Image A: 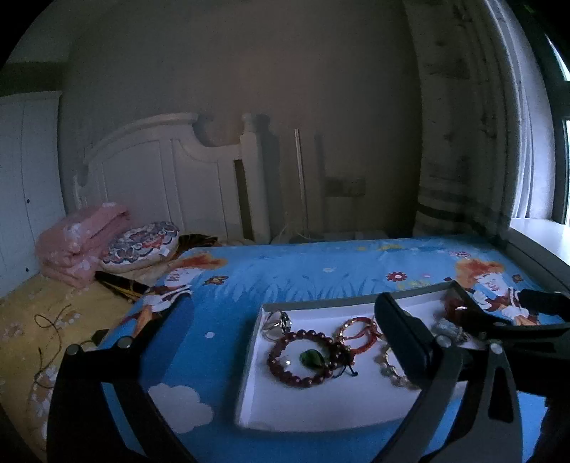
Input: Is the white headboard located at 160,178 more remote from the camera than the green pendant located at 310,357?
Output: Yep.
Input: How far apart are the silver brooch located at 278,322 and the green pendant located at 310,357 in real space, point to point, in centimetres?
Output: 6.2 centimeters.
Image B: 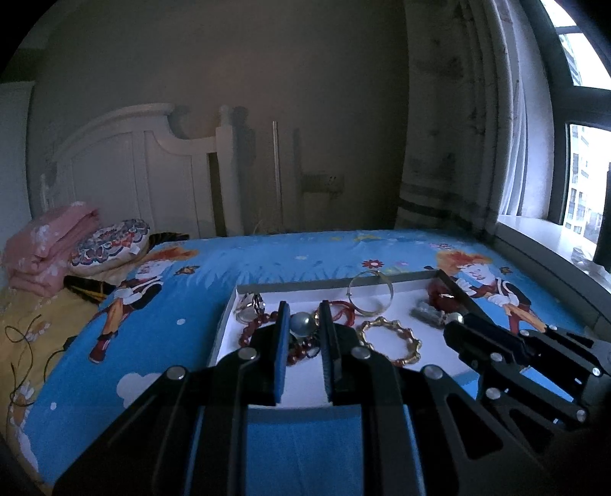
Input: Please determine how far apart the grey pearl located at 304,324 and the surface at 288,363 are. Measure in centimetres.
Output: 11.4 centimeters.
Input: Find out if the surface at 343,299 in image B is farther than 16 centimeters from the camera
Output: Yep.
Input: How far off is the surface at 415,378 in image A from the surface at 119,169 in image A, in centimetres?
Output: 142.5 centimeters.
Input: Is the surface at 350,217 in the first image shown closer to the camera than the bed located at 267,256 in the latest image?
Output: Nope.
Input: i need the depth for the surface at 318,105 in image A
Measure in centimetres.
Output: 81.5 centimeters.
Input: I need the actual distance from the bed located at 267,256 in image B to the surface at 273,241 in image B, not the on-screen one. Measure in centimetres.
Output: 6.9 centimeters.
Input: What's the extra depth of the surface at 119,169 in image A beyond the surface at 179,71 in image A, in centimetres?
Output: 16.9 centimeters.
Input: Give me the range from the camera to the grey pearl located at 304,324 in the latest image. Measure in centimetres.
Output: 12.3 centimeters.
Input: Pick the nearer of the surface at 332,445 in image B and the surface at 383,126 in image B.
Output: The surface at 332,445 in image B.
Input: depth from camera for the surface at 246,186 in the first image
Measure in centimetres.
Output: 93.2 centimeters.
